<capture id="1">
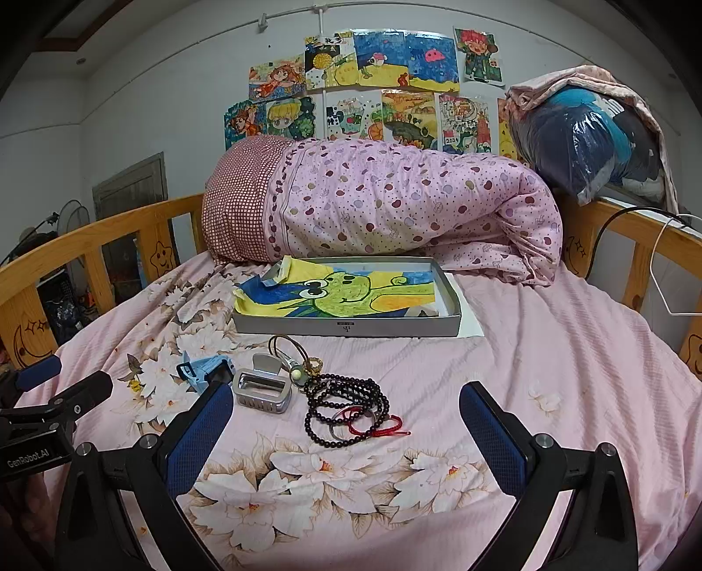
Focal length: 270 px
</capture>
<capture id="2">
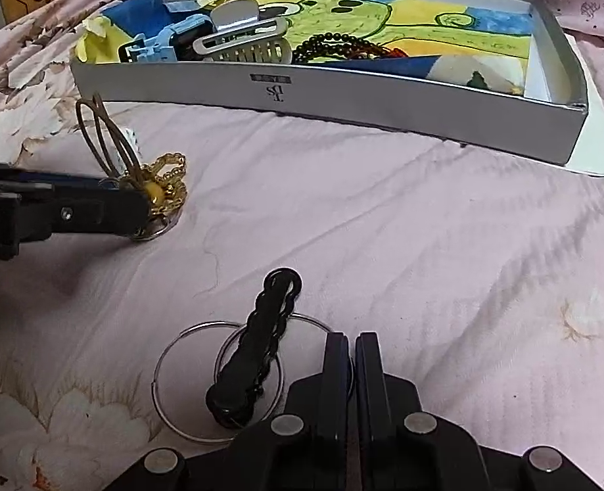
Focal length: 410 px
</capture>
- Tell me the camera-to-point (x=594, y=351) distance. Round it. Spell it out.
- eleven centimetres
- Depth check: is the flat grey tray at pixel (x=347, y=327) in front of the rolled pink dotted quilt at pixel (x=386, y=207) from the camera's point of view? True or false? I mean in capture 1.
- true
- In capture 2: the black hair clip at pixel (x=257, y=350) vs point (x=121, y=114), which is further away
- point (x=121, y=114)
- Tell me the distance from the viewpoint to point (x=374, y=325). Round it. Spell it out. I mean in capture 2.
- thirteen centimetres
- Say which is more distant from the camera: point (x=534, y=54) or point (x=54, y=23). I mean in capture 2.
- point (x=54, y=23)
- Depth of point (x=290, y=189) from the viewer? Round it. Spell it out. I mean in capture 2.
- seventeen centimetres
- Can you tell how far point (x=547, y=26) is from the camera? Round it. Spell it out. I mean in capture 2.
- twenty-five centimetres
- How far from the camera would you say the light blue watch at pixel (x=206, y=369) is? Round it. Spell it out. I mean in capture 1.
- twenty-seven centimetres
